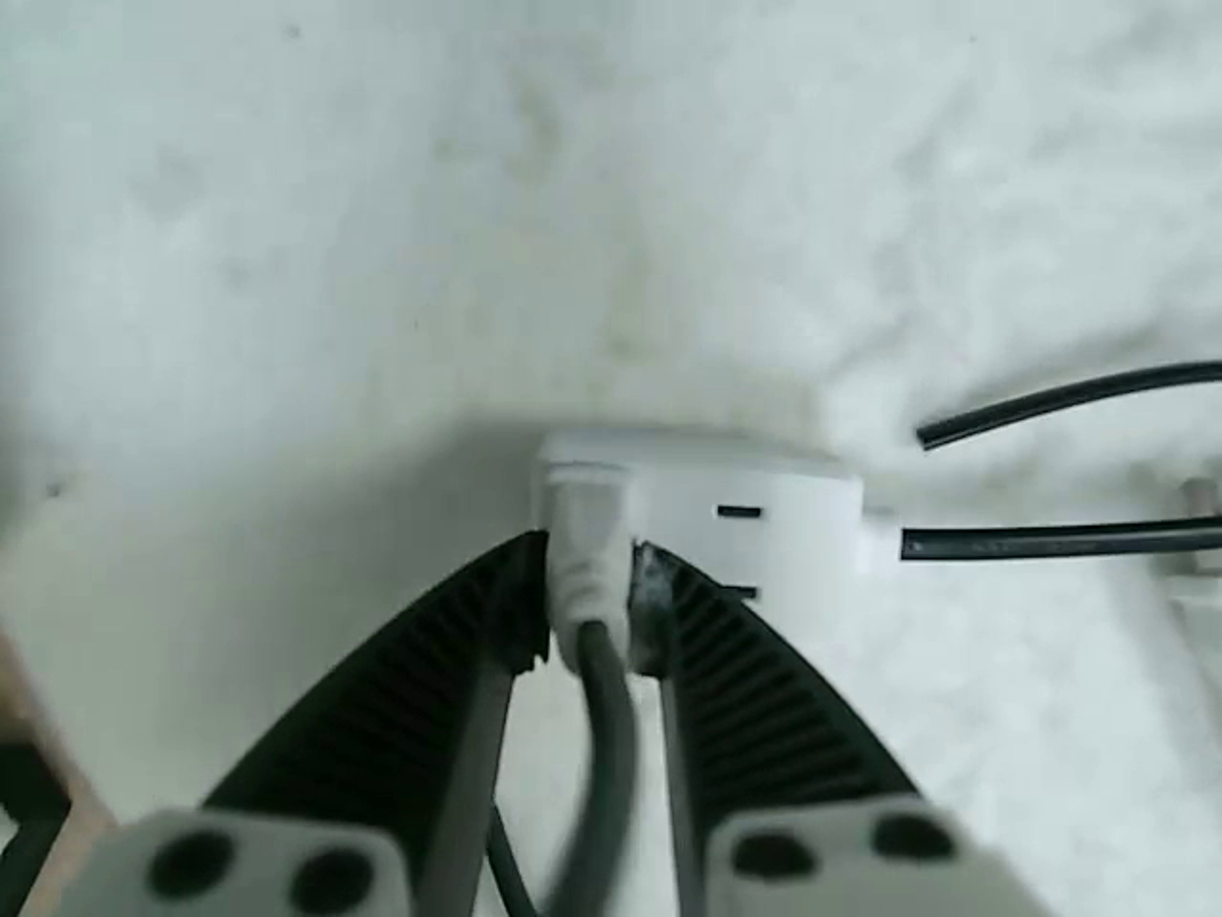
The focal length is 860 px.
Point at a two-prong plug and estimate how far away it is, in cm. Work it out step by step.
Location: (577, 522)
Opposite edges: (546, 568), (630, 566)
Size in pixels = √((630 - 546)² + (568 - 566)²) = 84 px
True size ≈ 1.3 cm
Depth = focal length × true size / size in pixels = 860 × 1.3 / 84 = 13.3 cm
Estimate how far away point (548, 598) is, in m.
0.128
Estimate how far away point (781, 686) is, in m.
0.104
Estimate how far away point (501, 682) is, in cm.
11.4
